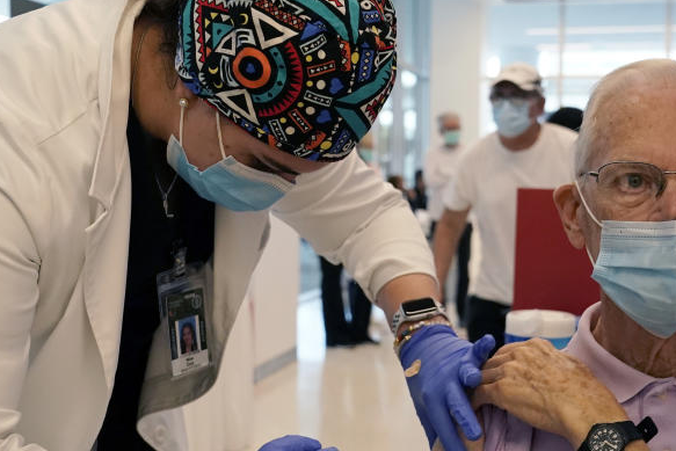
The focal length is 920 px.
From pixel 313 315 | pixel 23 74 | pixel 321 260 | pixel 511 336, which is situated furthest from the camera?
pixel 313 315

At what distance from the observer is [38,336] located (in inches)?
46.0

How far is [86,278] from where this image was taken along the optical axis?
1.17m

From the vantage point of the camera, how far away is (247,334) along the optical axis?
12.6ft

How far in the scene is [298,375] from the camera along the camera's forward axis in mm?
5618

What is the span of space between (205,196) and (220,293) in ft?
0.81

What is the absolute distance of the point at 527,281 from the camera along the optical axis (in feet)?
8.15

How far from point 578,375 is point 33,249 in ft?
2.17

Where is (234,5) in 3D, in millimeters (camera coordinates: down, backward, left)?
(-263, -1122, 123)

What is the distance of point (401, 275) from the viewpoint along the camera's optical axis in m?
1.59

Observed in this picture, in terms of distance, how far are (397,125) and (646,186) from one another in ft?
34.3

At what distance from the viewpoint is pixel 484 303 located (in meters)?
3.73

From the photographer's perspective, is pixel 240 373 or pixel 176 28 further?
pixel 240 373

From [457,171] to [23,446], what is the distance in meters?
3.15

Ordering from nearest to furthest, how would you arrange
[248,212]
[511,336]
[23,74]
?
1. [23,74]
2. [248,212]
3. [511,336]

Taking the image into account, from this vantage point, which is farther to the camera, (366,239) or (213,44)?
(366,239)

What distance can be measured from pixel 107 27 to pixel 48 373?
1.49 feet

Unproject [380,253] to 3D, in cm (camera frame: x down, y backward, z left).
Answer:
(5, -161, -7)

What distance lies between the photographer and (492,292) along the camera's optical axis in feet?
12.0

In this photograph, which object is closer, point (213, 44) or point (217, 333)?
point (213, 44)

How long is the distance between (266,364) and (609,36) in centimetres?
1046

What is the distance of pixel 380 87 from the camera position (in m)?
1.19

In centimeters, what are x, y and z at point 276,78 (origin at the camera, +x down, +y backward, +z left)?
(-18, -112, 7)
